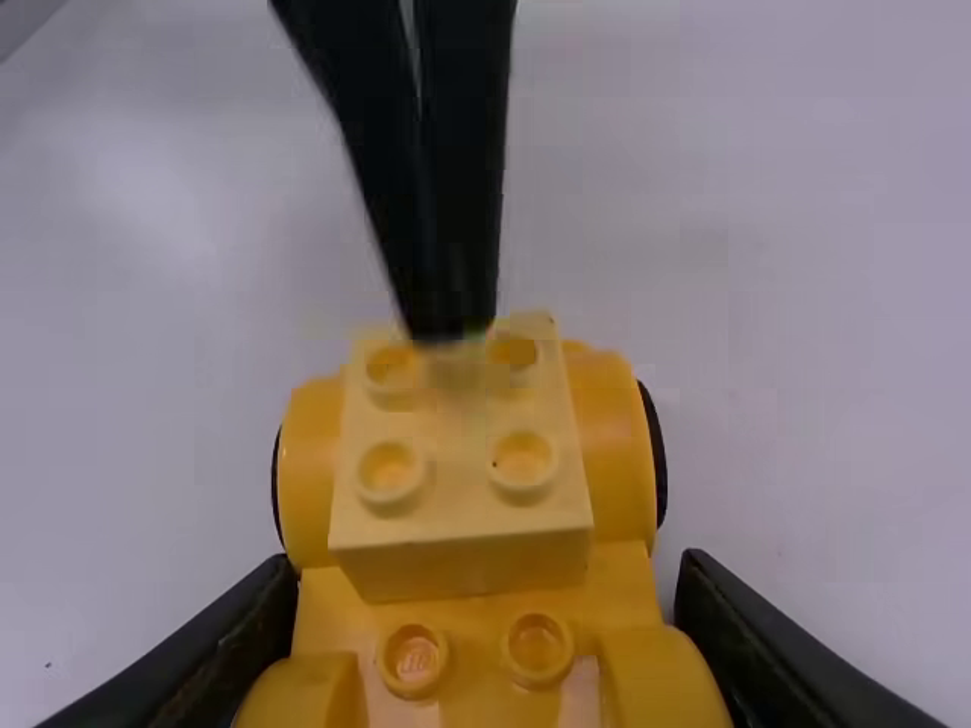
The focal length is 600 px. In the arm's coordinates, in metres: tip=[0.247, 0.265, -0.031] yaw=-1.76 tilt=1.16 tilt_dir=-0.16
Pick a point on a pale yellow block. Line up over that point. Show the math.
Pale yellow block: at (458, 531)
Going straight down, the gripper lands at: (491, 589)
Offset right in the picture ≈ -0.002 m
Offset up in the picture ≈ -0.004 m
Picture right, in the arm's axes = (cos(yaw), sin(yaw)) = (cos(-1.76), sin(-1.76)) = (-0.188, -0.982)
Picture up, in the arm's axes = (-sin(yaw), cos(yaw)) = (0.982, -0.188)
Move = offset right × picture right + offset up × picture up = -0.002 × (-0.188, -0.982) + (-0.004) × (0.982, -0.188) = (-0.004, 0.003) m
Target = tip + move = (0.247, 0.265) + (-0.004, 0.003) = (0.243, 0.268) m
Distance to move = √((-0.004)² + 0.003²) = 0.005 m
Already lined up (within 0.02 m)? 0.005 < 0.02, so yes
